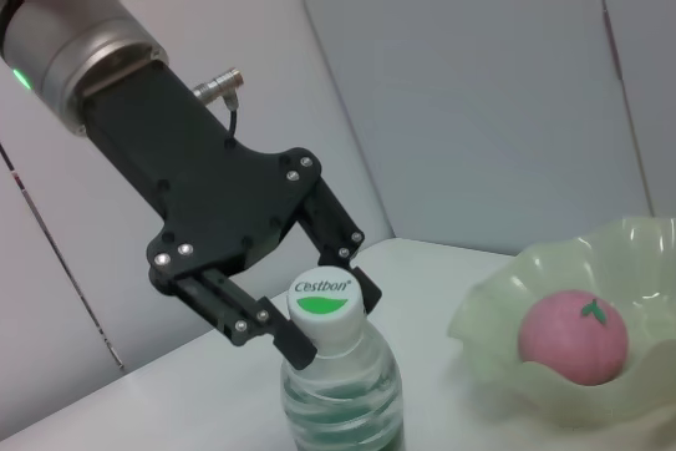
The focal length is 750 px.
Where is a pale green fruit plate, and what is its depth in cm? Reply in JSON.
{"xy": [633, 238], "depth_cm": 55.0}
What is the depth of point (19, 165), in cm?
75.6
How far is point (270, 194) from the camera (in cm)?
32.4
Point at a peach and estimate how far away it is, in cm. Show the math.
Pixel: (573, 338)
Opposite edges: (527, 313), (627, 358)
Size in pixels = √((627 - 527)² + (358 - 313)²) = 110 px
Actual size ≈ 6.6 cm
Depth = focal length × actual size / size in pixels = 750 × 6.6 / 110 = 45.0 cm
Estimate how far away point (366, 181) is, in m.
0.91
